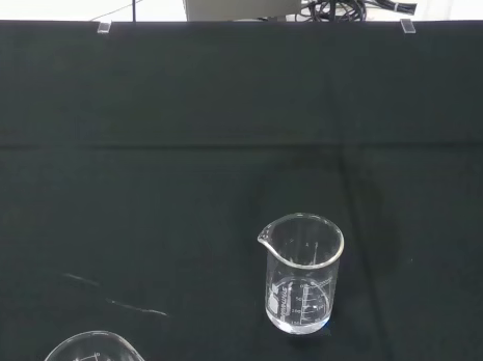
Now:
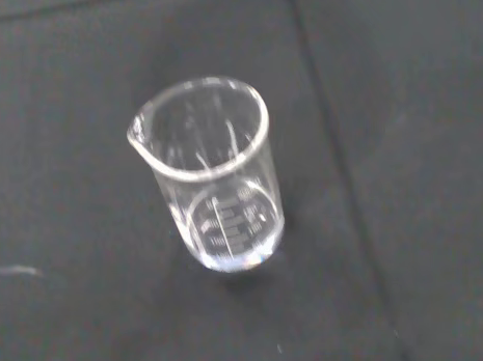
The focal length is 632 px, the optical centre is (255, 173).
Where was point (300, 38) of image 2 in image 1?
[347, 198]
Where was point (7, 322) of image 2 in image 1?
[146, 342]
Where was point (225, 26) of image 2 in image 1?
[297, 180]
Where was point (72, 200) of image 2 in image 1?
[190, 273]
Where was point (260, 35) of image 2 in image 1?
[320, 190]
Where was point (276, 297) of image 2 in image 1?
[323, 356]
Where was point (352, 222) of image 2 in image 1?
[375, 319]
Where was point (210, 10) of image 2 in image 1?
[287, 167]
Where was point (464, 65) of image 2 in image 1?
[453, 236]
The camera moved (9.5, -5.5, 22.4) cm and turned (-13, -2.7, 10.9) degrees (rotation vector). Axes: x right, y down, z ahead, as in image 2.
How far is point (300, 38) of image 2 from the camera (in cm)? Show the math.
Same point in image 1: (347, 198)
Lens distortion: small
Without the rotation = (347, 198) rotated by (13, 2.7, -10.9) degrees = (369, 32)
Shift in x = 369 - 300 = 69 px
Pixels from centre = 369 - 255 = 114 px
Depth = (focal length * move right - pixels from centre * move ahead) / shift = (632 * 9.5 - 114 * 22.4) / 69 = (6004 - 2553.6) / 69 = 3450.4 / 69 = 50.0 cm
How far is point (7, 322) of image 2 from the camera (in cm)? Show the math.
Same point in image 1: (146, 342)
Lens distortion: small
Without the rotation = (146, 342) rotated by (13, 2.7, -10.9) degrees = (199, 209)
Shift in x = 199 - 7 = 192 px
Pixels from centre = 199 - 255 = -56 px
Depth = (focal length * move right - pixels from centre * move ahead) / shift = (632 * 9.5 - (-56) * 22.4) / 192 = (6004 - (-1254.4)) / 192 = 7258.4 / 192 = 37.8 cm
